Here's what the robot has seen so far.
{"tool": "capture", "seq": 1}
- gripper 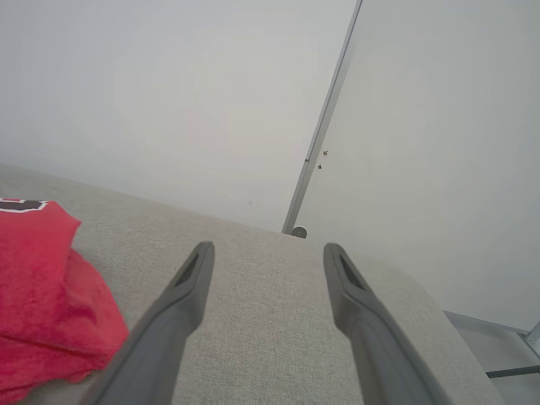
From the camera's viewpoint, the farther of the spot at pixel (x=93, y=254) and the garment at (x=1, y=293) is the spot at pixel (x=93, y=254).
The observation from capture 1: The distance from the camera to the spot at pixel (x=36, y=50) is 579 millimetres.
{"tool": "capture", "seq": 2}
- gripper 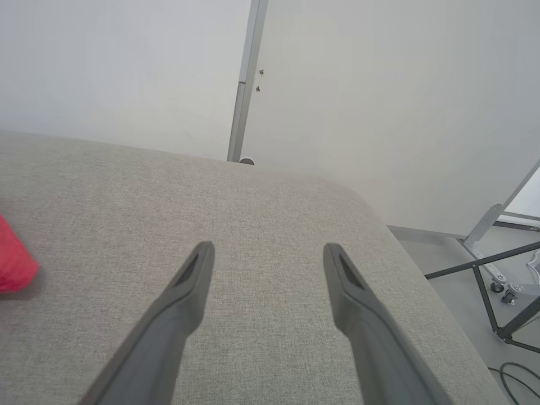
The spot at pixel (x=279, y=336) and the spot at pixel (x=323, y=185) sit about 320 millimetres from each other.
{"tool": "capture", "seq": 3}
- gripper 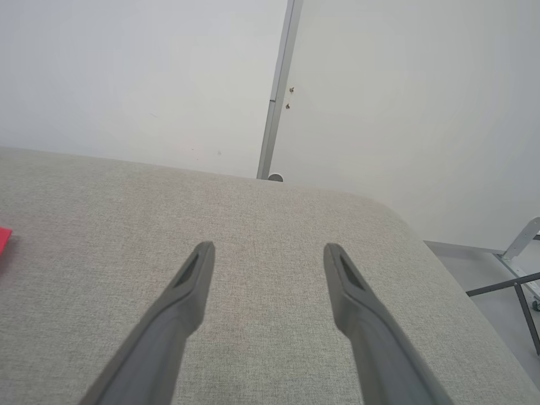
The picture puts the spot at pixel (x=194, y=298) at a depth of 83 millimetres.
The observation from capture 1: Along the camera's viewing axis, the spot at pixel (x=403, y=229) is 815 millimetres out.
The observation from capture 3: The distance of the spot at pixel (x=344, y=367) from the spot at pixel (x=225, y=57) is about 579 millimetres.
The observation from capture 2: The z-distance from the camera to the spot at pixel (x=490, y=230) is 1334 millimetres.
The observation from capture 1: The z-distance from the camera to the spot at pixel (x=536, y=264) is 826 millimetres.
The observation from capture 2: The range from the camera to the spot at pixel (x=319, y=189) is 473 millimetres.
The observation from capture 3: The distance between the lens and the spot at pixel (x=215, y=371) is 194 millimetres.
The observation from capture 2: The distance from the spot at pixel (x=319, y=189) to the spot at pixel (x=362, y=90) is 407 millimetres.
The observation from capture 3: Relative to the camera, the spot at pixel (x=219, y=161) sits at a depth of 700 millimetres.
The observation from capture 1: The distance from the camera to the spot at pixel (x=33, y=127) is 653 millimetres.
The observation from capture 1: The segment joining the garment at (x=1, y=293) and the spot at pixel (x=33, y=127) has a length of 696 millimetres.
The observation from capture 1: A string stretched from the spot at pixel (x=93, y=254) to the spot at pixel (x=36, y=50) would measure 578 millimetres.
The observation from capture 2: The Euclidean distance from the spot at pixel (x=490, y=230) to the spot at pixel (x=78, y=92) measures 1705 millimetres.
